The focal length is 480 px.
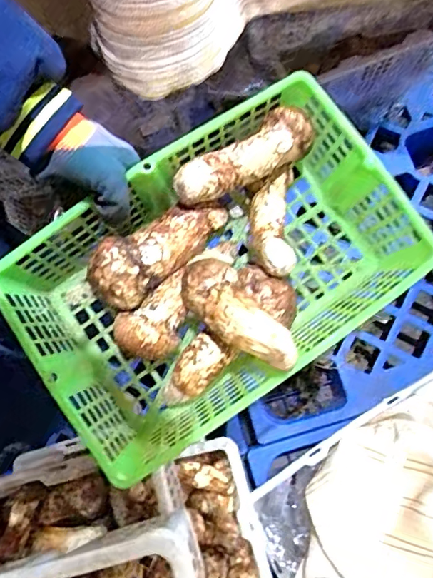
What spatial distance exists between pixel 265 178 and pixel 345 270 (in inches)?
5.28

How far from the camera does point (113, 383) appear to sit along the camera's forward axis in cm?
48.2

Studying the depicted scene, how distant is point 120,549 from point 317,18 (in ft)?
2.336

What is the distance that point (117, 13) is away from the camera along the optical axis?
41.0 centimetres

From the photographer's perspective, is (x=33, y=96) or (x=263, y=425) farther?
(x=263, y=425)

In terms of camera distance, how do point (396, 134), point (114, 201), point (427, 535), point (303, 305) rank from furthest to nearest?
point (396, 134), point (427, 535), point (303, 305), point (114, 201)

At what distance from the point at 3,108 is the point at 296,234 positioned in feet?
1.005

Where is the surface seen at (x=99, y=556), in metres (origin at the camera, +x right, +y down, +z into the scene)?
(-0.088, 0.202, 0.372)

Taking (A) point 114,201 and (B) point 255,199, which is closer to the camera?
(A) point 114,201

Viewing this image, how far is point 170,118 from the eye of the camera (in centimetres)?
81.6

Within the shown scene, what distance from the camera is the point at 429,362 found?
38.73 inches

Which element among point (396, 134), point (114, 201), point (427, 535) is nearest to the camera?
point (114, 201)

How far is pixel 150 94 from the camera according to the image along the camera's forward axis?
47.7cm

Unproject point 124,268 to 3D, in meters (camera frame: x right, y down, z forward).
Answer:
(-0.083, -0.019, 0.429)

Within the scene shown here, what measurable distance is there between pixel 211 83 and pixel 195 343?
1.370 ft

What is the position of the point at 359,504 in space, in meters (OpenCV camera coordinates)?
(0.238, 0.358, 0.808)

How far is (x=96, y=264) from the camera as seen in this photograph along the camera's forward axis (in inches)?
16.91

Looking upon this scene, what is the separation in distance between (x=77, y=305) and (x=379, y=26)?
2.117 feet

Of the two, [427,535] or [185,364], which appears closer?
[185,364]

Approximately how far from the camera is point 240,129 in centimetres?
44.0

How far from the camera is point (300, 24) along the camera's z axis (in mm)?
694

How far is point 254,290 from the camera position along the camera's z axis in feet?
1.405

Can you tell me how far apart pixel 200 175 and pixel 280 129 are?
3.40 inches
